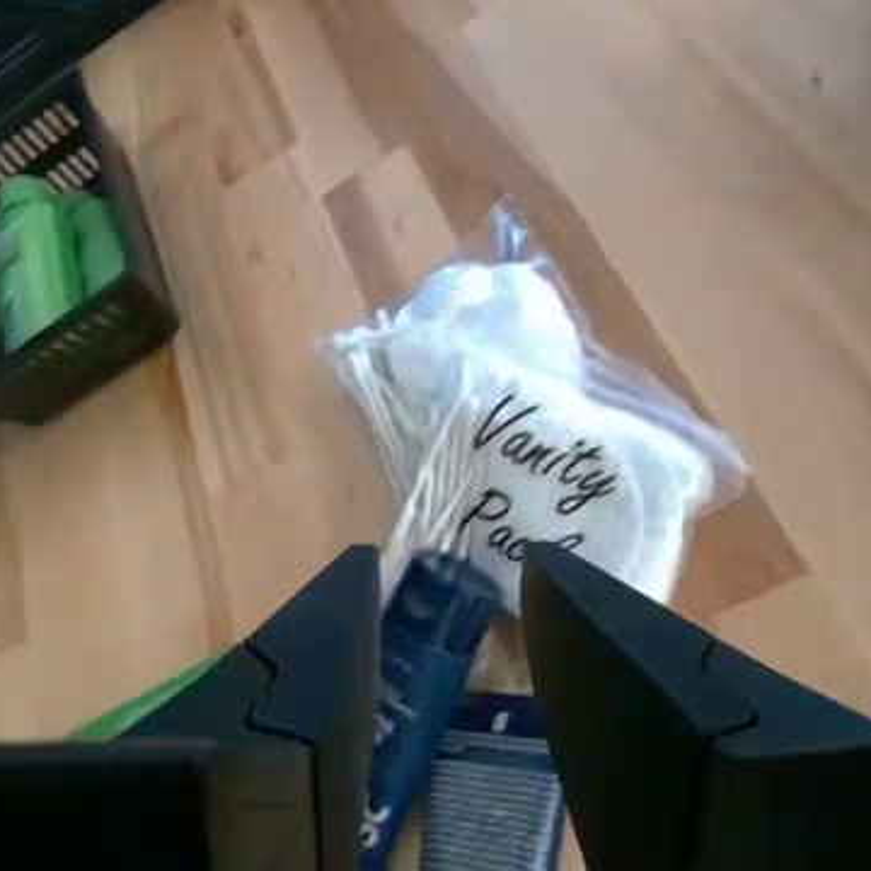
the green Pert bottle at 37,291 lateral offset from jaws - 15.9 cm to the left
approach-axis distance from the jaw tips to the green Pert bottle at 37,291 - 23.4 cm
